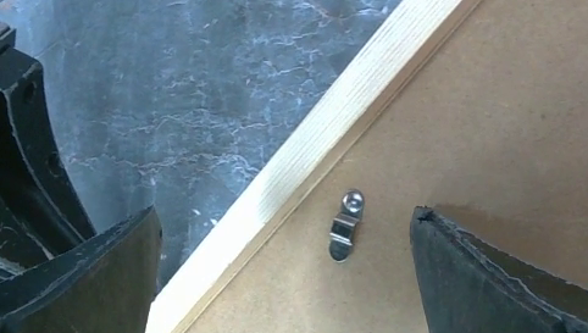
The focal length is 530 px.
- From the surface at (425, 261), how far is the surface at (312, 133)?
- ~6 centimeters
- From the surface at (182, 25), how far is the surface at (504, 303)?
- ~18 centimeters
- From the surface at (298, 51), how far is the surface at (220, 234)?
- ~7 centimeters
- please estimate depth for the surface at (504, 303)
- ~9 centimeters
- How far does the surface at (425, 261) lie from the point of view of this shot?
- ~14 centimeters
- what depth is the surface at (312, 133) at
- ~17 centimeters
